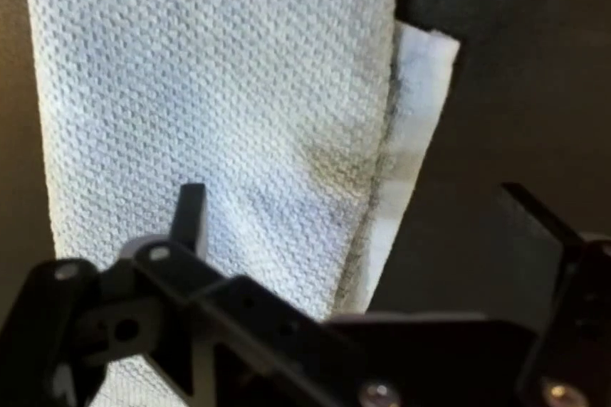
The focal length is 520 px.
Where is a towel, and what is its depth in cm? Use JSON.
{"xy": [214, 35], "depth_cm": 20.3}
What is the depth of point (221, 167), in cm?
23.0
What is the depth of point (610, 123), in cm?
19.7
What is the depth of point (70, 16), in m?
0.20
